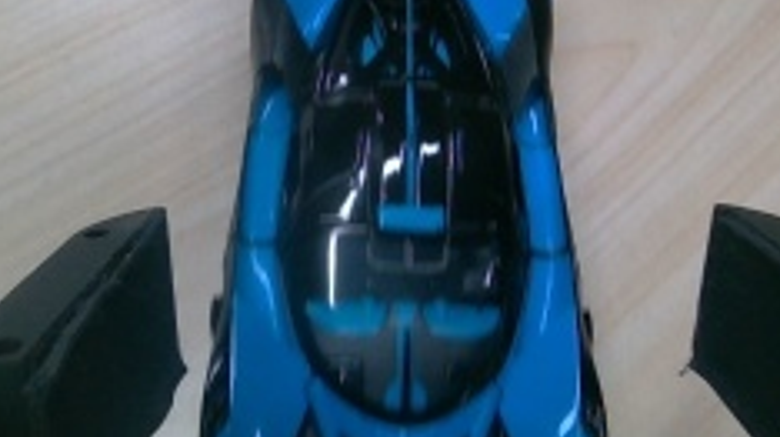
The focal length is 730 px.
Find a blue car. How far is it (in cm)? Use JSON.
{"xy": [405, 421], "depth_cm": 11.8}
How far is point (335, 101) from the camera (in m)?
0.14
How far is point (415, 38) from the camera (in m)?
0.14
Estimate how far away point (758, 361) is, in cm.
8.4
